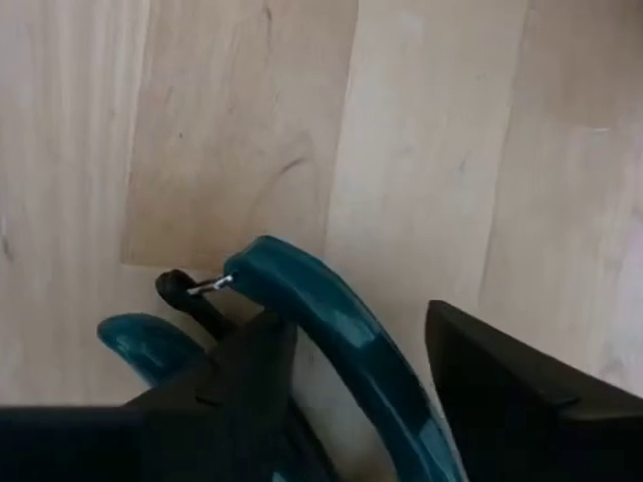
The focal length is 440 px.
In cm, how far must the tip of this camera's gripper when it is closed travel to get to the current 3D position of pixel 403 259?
1.9

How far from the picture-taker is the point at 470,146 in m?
0.113

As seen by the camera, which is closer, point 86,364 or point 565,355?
point 86,364

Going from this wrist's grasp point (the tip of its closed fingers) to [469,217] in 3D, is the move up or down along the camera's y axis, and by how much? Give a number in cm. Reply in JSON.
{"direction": "up", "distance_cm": 2.5}

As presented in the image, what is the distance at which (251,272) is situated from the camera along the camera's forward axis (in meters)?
0.086

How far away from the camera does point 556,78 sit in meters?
0.118

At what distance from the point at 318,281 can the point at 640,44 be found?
0.118 metres

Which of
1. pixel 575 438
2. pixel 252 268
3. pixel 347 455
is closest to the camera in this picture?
pixel 575 438

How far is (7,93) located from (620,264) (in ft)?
0.535

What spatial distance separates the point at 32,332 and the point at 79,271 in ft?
0.054

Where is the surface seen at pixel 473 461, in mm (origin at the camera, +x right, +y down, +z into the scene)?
(29, 41, 81)

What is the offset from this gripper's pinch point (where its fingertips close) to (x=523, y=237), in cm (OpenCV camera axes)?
(4.7, -2.0, 1.0)

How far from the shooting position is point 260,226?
10.1cm

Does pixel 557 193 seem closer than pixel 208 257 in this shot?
No

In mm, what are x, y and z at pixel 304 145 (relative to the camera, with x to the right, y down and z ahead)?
(-4, -23, 102)

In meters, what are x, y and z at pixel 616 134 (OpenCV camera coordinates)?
(0.085, -0.031, 0.124)

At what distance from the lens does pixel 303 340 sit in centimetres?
10.4

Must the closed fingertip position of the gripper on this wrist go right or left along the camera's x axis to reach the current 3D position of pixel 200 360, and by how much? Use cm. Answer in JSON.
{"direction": "left", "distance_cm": 2.9}

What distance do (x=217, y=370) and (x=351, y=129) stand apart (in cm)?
6.4

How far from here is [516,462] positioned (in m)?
0.066

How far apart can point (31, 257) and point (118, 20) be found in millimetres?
53

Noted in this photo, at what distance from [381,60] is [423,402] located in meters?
0.079

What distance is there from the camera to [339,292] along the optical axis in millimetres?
88

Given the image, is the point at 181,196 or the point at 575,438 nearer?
the point at 575,438

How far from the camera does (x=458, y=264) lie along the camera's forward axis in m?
0.115

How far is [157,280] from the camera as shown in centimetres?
9.4

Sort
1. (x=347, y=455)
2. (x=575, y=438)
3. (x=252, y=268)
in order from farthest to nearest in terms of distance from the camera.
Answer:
(x=347, y=455), (x=252, y=268), (x=575, y=438)
